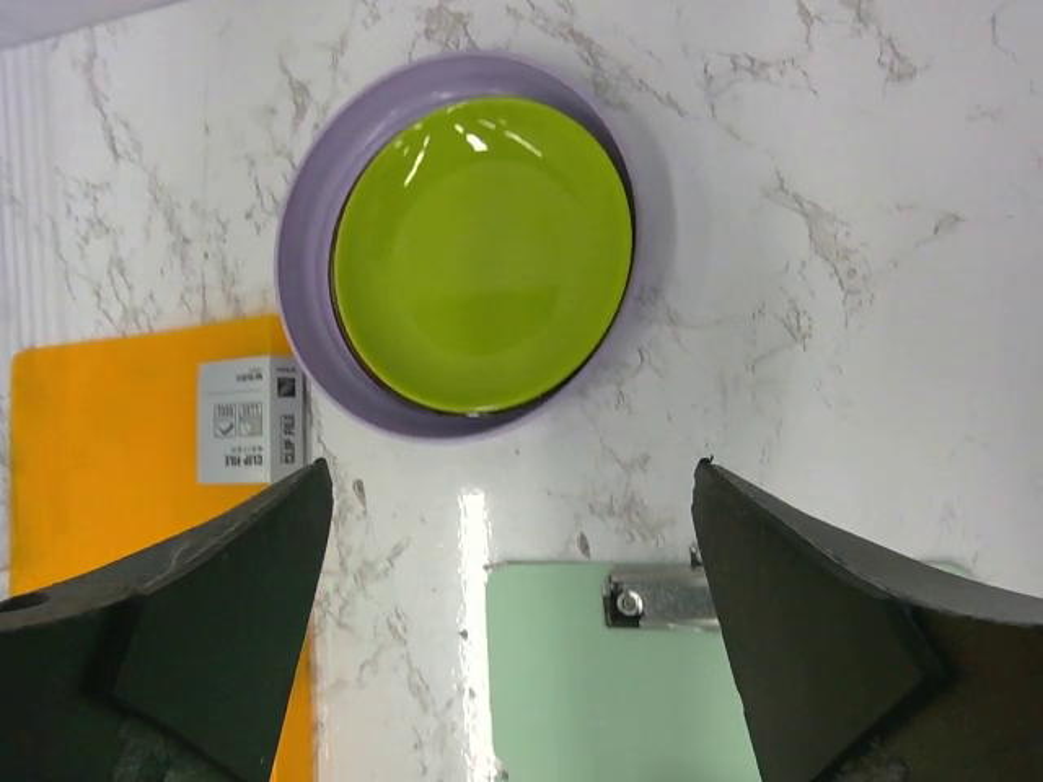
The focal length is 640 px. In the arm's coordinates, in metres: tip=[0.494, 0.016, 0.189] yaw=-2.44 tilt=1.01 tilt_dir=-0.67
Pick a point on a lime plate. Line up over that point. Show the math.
Lime plate: pixel (481, 251)
Where the gripper would land: (620, 471)
Offset right in the image ≈ -0.065 m
Offset up in the image ≈ 0.112 m
Image right, in the arm's axes = (cos(yaw), sin(yaw)) = (cos(-2.44), sin(-2.44)) = (-0.764, -0.645)
Image up, in the arm's axes = (-sin(yaw), cos(yaw)) = (0.645, -0.764)
Move = offset right × image right + offset up × image up = -0.065 × (-0.764, -0.645) + 0.112 × (0.645, -0.764) = (0.122, -0.044) m
New position = tip + move = (0.494, 0.016) + (0.122, -0.044) = (0.616, -0.028) m
Distance to move = √(0.122² + (-0.044)²) = 0.130 m
Lined up to begin with (within 0.02 m)? 0.130 ≥ 0.02, so no
